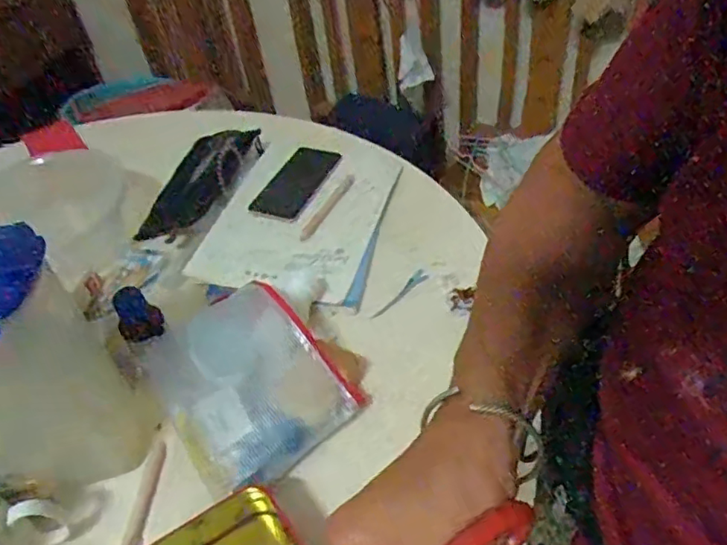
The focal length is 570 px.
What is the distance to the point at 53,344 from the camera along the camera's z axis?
53.2 cm

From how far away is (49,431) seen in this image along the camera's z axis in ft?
1.708

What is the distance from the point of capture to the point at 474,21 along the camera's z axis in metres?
0.310

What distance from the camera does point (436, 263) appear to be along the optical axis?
683mm

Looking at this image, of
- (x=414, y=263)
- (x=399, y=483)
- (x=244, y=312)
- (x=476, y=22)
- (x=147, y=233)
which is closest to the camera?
(x=399, y=483)

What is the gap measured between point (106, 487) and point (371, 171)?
1.670ft

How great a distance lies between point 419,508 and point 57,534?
0.386 metres

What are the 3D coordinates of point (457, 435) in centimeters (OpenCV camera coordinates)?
(4.4, 7.5, 26.5)

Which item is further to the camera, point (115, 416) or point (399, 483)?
point (115, 416)

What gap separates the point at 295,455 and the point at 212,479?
0.074 metres

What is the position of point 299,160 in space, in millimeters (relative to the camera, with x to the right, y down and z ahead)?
(-95, -165, 846)

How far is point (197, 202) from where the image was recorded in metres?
0.775

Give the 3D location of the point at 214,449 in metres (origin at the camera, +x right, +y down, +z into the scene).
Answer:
(-0.132, 0.157, 0.509)

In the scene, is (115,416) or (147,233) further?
(147,233)

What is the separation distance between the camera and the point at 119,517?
524mm

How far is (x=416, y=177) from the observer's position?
0.800 meters

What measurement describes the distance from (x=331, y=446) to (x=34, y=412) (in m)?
0.270

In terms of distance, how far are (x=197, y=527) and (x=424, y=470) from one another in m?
0.287

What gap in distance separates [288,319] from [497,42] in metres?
0.332

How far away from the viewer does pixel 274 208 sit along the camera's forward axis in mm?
798

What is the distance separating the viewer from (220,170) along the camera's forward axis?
796 mm

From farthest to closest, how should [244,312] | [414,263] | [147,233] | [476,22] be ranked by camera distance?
[147,233], [414,263], [244,312], [476,22]
